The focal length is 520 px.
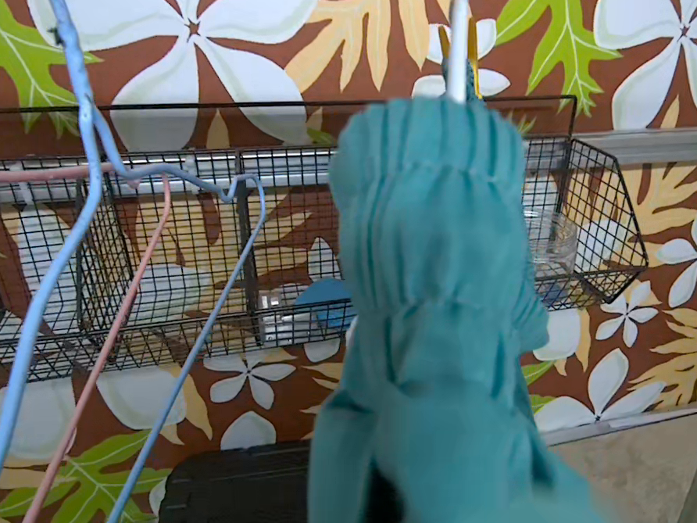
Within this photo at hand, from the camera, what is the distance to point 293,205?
536mm

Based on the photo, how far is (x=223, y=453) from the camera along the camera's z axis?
624mm

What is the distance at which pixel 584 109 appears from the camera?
55.4 centimetres

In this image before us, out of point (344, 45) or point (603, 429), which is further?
point (603, 429)

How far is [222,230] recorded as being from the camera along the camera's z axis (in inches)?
21.01

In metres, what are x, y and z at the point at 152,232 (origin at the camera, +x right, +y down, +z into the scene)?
(-0.181, -0.025, 0.521)

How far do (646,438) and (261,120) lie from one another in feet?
2.105

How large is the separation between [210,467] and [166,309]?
179 millimetres

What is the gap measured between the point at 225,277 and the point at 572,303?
350mm

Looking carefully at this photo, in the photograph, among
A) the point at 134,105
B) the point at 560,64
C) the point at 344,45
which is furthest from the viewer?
the point at 560,64

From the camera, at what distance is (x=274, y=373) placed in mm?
616

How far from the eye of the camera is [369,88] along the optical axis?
0.505 meters

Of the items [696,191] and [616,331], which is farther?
[616,331]

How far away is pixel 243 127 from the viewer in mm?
498

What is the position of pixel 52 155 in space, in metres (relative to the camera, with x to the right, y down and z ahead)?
(-0.246, -0.084, 0.478)

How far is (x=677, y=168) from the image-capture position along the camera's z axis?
60.7 centimetres

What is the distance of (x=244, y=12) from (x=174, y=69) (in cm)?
7.5

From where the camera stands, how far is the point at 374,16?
0.480m

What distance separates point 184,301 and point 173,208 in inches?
3.76

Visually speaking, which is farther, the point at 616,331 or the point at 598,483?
the point at 616,331

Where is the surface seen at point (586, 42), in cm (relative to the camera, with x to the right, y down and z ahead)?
(24.8, -21.2, 52.5)

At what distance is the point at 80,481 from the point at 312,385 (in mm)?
273

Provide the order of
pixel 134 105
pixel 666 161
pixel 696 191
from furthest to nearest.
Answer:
pixel 696 191, pixel 666 161, pixel 134 105
